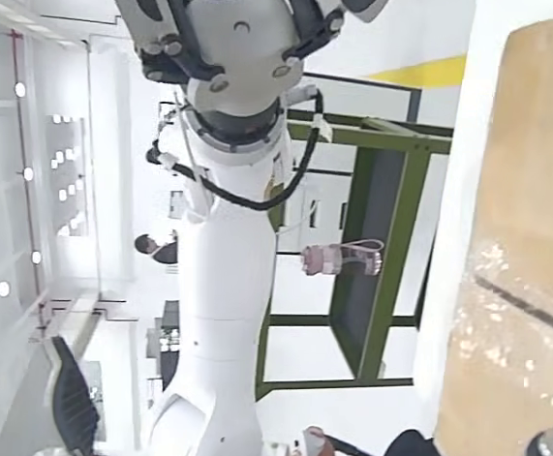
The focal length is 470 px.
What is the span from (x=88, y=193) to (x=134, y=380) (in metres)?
2.757

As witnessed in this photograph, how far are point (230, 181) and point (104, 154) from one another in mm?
6953

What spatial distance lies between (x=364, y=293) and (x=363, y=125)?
42.6 centimetres

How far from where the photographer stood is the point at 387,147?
3.049ft

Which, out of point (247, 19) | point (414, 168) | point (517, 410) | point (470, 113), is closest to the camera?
point (517, 410)

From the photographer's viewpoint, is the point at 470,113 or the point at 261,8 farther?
the point at 470,113

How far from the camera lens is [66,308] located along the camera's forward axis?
6.967 metres

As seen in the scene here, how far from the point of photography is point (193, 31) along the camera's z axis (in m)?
0.266

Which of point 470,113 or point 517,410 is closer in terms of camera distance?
point 517,410

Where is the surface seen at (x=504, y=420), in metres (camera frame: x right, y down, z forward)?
(0.109, 0.092, 0.202)

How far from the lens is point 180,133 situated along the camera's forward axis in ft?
1.134

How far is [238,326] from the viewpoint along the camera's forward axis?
43.8cm

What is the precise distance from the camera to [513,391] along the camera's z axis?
19.9cm

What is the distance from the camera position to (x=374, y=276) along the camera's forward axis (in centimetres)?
116.0

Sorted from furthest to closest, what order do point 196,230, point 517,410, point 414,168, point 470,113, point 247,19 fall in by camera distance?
point 414,168 > point 470,113 > point 196,230 > point 247,19 > point 517,410

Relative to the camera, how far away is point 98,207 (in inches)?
273.46

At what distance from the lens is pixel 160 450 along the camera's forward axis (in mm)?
469

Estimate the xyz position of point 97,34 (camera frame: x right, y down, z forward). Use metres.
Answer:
(-2.375, -2.539, 6.743)

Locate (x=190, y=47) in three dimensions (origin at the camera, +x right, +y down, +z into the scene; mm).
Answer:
(-44, -91, 257)

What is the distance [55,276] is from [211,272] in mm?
7372

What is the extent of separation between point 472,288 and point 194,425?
0.338m

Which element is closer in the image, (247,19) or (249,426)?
(247,19)

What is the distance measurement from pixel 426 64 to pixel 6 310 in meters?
6.508
